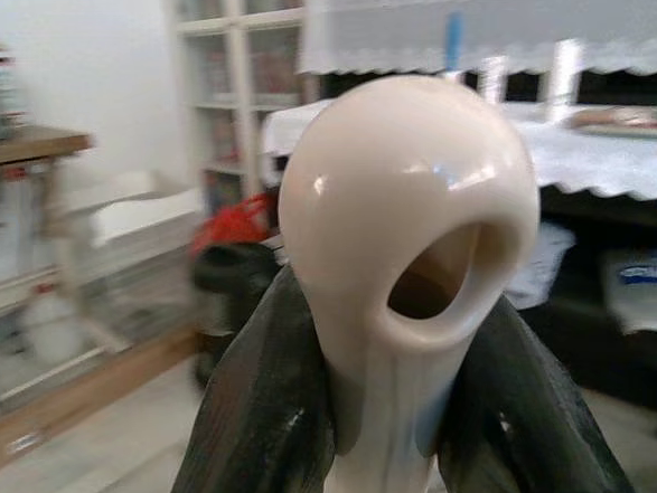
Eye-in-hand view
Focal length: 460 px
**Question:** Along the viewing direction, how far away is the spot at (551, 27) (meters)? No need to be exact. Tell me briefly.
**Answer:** Somewhere near 0.95 m.

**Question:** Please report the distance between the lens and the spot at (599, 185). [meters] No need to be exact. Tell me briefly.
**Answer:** 0.77 m from the camera.

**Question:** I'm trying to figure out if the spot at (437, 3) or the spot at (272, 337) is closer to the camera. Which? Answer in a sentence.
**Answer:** That would be the spot at (272, 337).

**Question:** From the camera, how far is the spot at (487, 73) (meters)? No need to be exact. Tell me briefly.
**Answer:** 0.87 m, roughly.

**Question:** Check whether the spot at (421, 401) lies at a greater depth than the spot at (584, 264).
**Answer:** no

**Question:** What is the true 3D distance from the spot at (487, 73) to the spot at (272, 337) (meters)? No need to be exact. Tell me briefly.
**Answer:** ~0.93 m

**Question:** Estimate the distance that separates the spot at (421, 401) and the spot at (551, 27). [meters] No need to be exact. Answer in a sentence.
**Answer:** It comes to 1.11 m.

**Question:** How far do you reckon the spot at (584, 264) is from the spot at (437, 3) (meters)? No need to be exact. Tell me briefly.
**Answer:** Just about 0.68 m.

